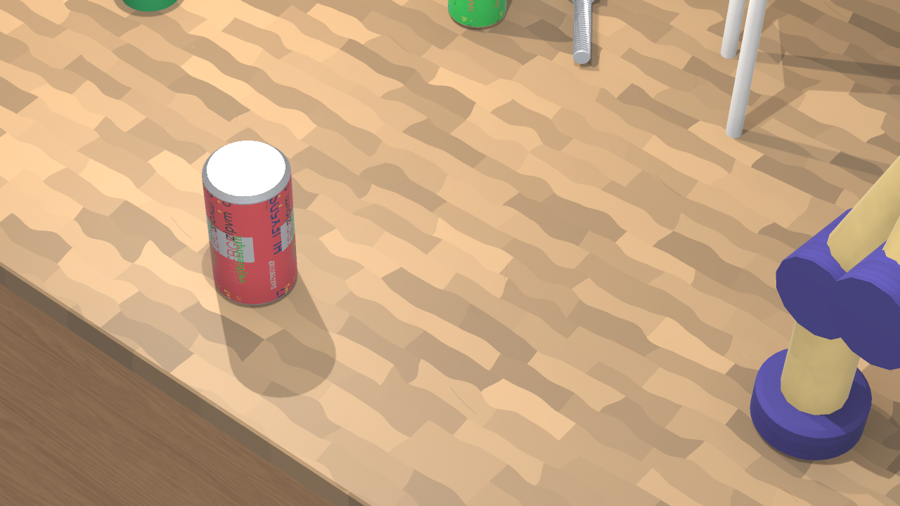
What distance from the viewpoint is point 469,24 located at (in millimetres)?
1643

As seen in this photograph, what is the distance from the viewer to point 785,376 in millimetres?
1320

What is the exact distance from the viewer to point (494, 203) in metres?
1.503

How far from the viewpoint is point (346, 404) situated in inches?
53.61

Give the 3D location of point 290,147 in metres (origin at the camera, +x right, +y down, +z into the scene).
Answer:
(-0.135, -0.089, 1.543)

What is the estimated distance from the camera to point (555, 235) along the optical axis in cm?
148.1

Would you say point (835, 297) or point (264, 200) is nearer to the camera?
point (835, 297)

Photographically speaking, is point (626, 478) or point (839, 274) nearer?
point (839, 274)

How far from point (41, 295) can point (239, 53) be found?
1.022 feet

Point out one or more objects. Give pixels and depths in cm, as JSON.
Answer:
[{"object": "can", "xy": [250, 221], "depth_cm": 134.9}]

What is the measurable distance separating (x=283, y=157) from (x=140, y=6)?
1.187ft

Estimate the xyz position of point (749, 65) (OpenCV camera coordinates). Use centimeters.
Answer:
(24.6, -15.4, 149.9)

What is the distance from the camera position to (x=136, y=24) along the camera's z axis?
1.643 m

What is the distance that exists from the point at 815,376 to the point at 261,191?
42.1 cm

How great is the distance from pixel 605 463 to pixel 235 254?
0.318m

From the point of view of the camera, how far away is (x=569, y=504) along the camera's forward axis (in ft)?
4.284

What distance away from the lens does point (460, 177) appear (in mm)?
1523

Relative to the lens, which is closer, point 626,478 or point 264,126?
point 626,478
